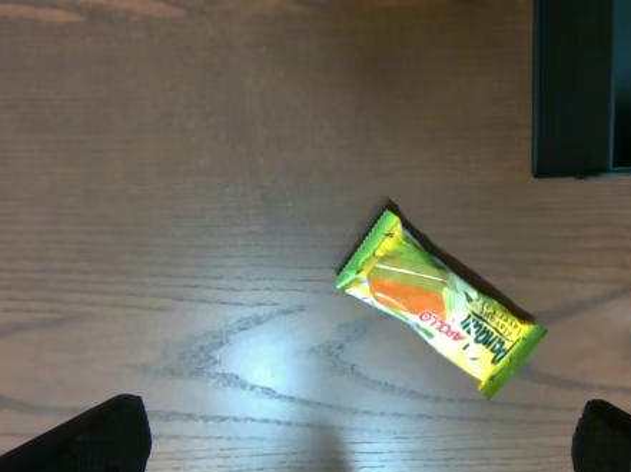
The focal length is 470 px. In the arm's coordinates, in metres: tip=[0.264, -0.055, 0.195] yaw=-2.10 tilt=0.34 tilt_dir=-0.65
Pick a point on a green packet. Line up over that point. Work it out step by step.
Green packet: at (441, 303)
Where the gripper would land: (343, 274)
Offset right in the picture ≈ 0.059 m
Offset up in the picture ≈ -0.016 m
Picture right, in the arm's axes = (cos(yaw), sin(yaw)) = (cos(-2.10), sin(-2.10)) = (-0.505, -0.863)
Picture up, in the arm's axes = (-sin(yaw), cos(yaw)) = (0.863, -0.505)
Move = offset right × picture right + offset up × picture up = 0.059 × (-0.505, -0.863) + (-0.016) × (0.863, -0.505) = (-0.044, -0.043) m
Goal = tip + move = (0.264, -0.055) + (-0.044, -0.043) = (0.220, -0.098) m
Distance to move = √((-0.044)² + (-0.043)²) = 0.062 m
Lined up to begin with (within 0.02 m)? 0.062 ≥ 0.02, so no
